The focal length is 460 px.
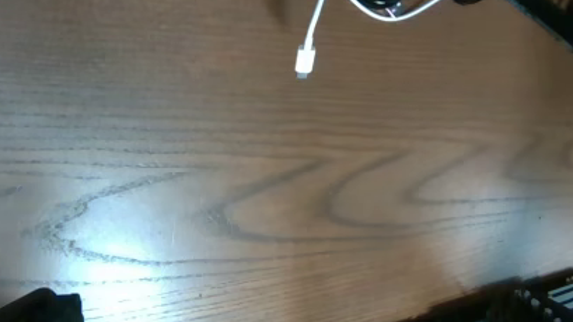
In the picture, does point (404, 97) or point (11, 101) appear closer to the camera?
point (11, 101)

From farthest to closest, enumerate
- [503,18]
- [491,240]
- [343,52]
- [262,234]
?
[491,240] → [503,18] → [262,234] → [343,52]

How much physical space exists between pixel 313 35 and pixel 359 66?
5.0 cm

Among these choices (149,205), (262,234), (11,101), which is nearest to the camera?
(11,101)

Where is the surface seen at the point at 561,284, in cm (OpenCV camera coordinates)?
(37.1, 16.8, 61.1)

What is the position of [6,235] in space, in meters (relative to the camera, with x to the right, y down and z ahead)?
(-0.173, 0.046, 0.280)

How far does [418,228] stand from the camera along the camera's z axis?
0.458 metres

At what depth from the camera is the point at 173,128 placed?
1.002 feet

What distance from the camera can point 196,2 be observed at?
0.284 m

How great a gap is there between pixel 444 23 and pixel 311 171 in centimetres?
16.9

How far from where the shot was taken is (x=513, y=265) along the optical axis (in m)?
0.567

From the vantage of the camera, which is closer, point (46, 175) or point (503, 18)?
point (46, 175)

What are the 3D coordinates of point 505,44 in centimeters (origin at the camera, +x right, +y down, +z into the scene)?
(20.6, -11.0, 42.4)

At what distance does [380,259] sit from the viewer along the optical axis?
447 millimetres

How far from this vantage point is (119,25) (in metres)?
0.269

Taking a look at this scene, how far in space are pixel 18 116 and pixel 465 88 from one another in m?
0.361

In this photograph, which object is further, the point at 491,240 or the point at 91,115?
the point at 491,240

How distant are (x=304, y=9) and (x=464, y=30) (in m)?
0.162

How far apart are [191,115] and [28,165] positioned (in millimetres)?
103

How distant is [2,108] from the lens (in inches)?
10.05

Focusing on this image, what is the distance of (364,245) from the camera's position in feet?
1.414

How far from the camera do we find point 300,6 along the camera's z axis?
1.040 ft

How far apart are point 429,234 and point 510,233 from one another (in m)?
0.137
